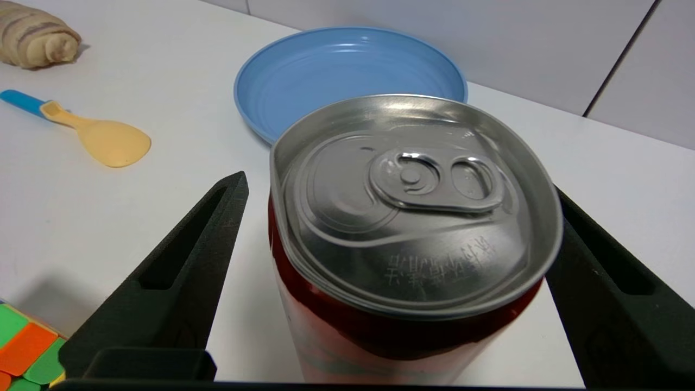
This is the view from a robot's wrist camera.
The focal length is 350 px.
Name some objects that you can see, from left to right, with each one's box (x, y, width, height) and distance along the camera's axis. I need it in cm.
yellow and blue spoon: [0, 90, 151, 78], 29.0 cm
blue plate: [234, 27, 233, 117], 35.9 cm

